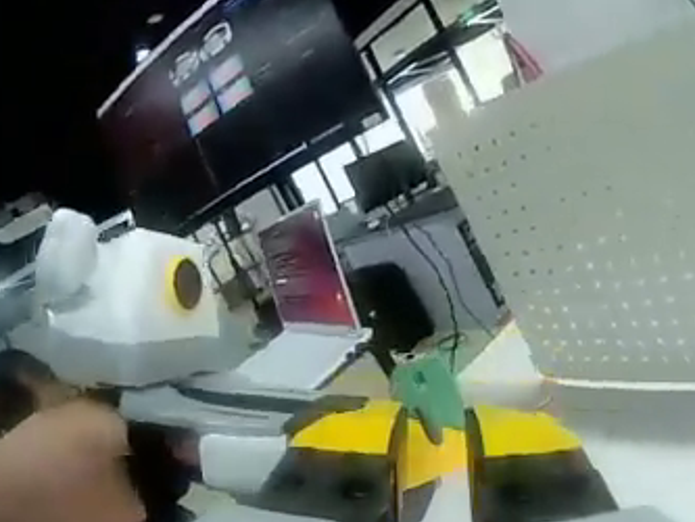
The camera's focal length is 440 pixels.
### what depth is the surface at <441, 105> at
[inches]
I'd estimate 170.2 inches.

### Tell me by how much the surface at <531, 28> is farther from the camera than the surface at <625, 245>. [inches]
Around 80.0 inches, I think.

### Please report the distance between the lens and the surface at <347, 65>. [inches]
The depth is 24.1 inches.

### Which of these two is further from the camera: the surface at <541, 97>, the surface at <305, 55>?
That would be the surface at <305, 55>.

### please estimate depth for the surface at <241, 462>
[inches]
5.3 inches from the camera.

